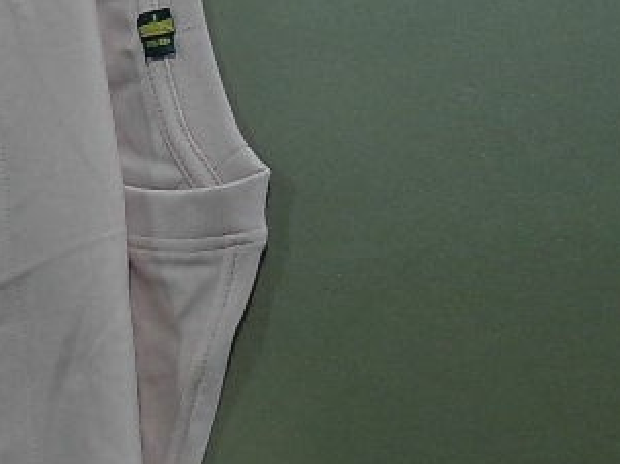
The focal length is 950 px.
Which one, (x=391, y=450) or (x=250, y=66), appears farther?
(x=250, y=66)

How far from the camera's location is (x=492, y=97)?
0.304 metres

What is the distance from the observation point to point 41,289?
1.013ft

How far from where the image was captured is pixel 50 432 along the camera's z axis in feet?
1.009

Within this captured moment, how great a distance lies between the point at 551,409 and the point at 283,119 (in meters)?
0.122

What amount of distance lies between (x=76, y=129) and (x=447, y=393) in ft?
0.477

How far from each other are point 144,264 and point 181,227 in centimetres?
1.8

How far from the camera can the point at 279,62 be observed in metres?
0.315

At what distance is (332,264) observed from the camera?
30.4 cm

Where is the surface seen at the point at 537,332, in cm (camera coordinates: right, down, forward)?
(6.7, 3.0, 29.3)

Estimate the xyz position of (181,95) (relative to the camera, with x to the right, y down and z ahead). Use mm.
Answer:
(-44, -47, 317)

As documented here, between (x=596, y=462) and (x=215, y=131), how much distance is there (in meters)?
0.154

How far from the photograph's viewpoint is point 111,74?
32.2 centimetres

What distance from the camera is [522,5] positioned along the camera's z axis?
306mm

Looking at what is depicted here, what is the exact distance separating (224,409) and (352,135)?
9.7 cm

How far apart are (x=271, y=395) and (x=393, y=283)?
5.2cm

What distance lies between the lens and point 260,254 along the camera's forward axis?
0.305m

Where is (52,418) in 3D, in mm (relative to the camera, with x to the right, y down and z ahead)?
(-84, 61, 308)

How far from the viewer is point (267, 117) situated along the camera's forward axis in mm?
313

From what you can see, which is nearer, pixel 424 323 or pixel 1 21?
pixel 424 323
